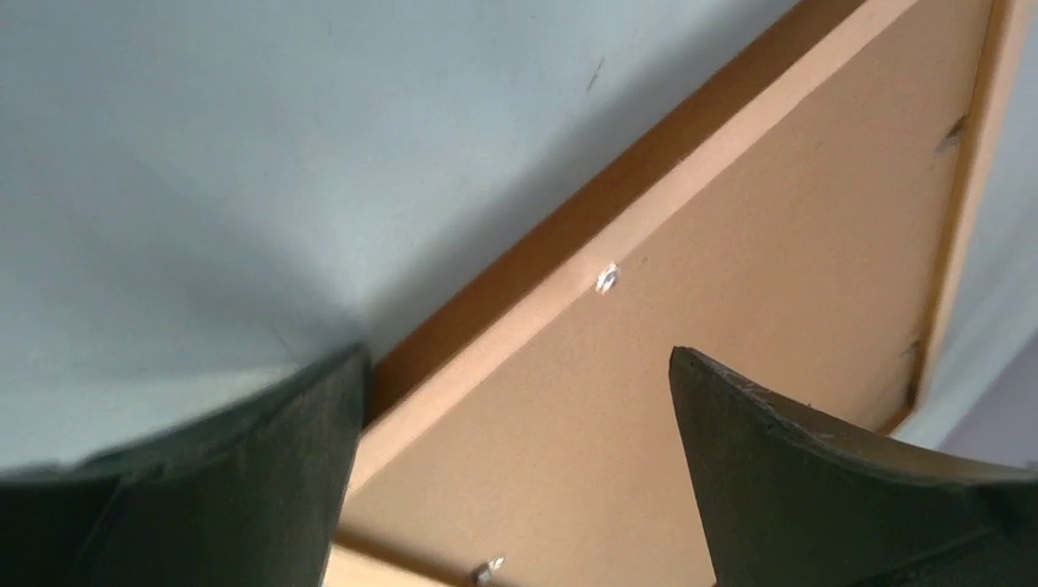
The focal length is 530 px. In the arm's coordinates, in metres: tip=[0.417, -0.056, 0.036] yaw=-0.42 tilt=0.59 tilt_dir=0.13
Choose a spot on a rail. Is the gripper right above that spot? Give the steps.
Rail: pixel (539, 299)
Spot straight below the gripper: (506, 346)
Gap right in the picture ≈ 0.010 m
Gap up in the picture ≈ 0.013 m
Picture right, in the arm's axes = (cos(yaw), sin(yaw)) = (cos(-0.42), sin(-0.42)) = (0.913, -0.408)
Picture up, in the arm's axes = (-sin(yaw), cos(yaw)) = (0.408, 0.913)
Move = gap right × picture right + gap up × picture up = 0.010 × (0.913, -0.408) + 0.013 × (0.408, 0.913) = (0.014, 0.008) m
Target = tip + move = (0.417, -0.056) + (0.014, 0.008) = (0.431, -0.048) m
Length of the move = √(0.014² + 0.008²) = 0.016 m
Lined up (within 0.02 m)? 0.016 < 0.02, so yes
